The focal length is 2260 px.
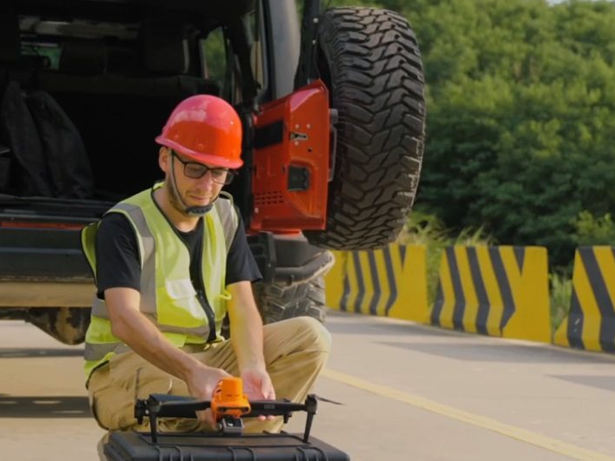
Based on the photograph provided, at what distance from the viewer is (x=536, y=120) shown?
59.4m

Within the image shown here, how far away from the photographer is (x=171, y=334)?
7.23 meters

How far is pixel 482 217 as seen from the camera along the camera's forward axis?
57921 millimetres

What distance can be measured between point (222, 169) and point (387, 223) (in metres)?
4.01

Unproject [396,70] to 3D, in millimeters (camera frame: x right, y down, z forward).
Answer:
(425, -762, 10754)

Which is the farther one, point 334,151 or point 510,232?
point 510,232

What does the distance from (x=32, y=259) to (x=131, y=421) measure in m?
3.53

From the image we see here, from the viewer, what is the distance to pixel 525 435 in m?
11.0

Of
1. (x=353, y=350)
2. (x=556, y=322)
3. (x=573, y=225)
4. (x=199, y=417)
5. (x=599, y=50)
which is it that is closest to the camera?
(x=199, y=417)

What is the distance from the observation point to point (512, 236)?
56.6m

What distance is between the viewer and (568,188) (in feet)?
183

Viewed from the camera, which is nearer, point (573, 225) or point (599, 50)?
point (573, 225)

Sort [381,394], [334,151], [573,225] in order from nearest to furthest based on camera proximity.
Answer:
[334,151]
[381,394]
[573,225]

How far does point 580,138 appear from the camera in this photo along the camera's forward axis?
5611 cm

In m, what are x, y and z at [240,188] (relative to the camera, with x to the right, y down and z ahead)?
(-0.34, -0.21, 11.34)

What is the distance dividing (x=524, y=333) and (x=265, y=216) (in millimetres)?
9148

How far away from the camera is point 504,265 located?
67.2 feet

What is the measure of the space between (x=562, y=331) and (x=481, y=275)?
2313 mm

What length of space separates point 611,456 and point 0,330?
32.1 ft

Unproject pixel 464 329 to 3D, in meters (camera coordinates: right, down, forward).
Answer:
(1.47, 0.93, 21.22)

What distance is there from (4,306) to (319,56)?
6.44ft

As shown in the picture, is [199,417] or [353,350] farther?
[353,350]

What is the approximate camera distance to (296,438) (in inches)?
253
